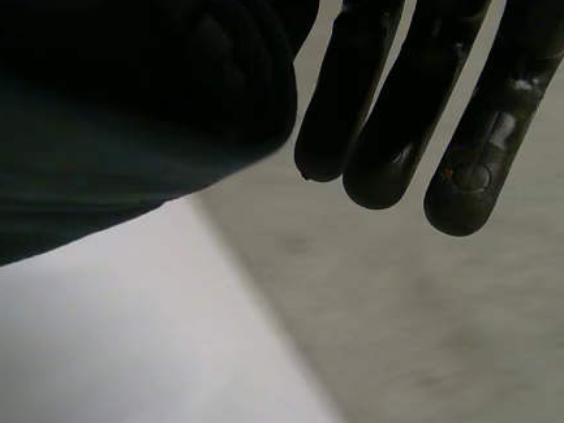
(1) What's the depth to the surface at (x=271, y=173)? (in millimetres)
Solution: It's about 572 millimeters away.
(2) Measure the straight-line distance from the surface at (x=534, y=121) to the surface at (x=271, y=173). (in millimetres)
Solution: Somewhere around 278 millimeters.
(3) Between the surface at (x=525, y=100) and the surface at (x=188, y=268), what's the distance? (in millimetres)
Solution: Around 374 millimeters.
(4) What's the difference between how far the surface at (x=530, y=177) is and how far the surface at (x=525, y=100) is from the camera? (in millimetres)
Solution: The surface at (x=530, y=177) is 390 millimeters farther back.
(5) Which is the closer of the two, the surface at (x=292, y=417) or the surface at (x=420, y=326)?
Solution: I'd say the surface at (x=292, y=417).
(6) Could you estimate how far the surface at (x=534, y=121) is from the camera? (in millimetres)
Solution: I'd estimate 506 millimeters.
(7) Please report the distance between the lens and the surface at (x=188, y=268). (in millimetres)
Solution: I'd say 456 millimeters.
